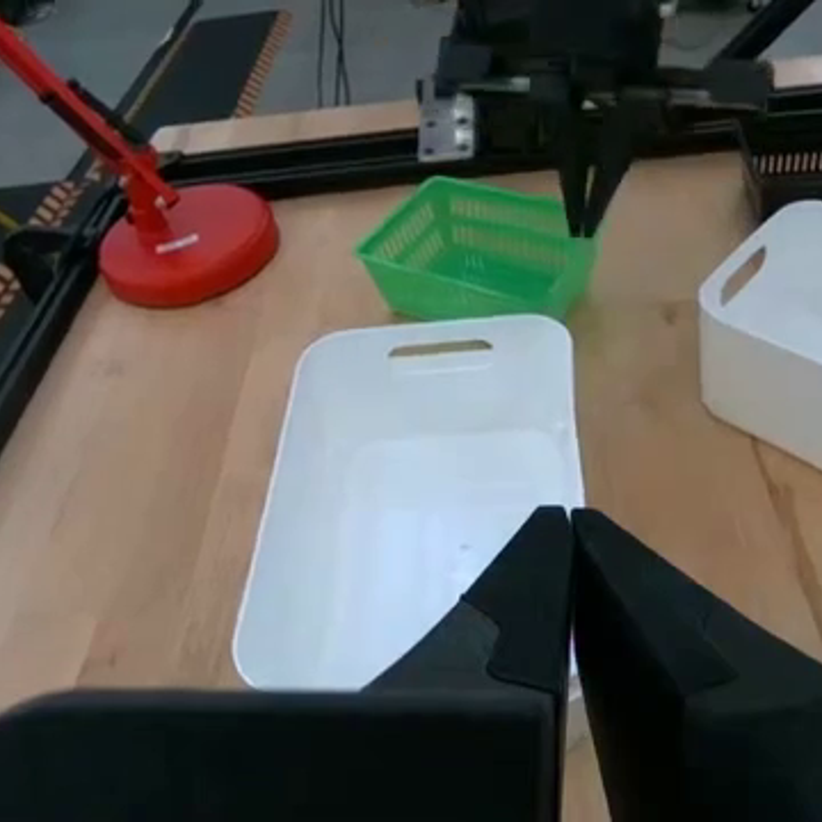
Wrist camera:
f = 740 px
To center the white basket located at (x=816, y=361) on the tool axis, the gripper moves 15 cm right and 4 cm down.
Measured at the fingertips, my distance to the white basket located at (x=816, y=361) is 31 cm.
